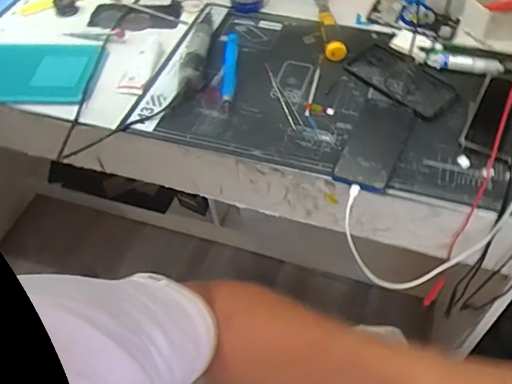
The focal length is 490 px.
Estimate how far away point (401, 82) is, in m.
0.766
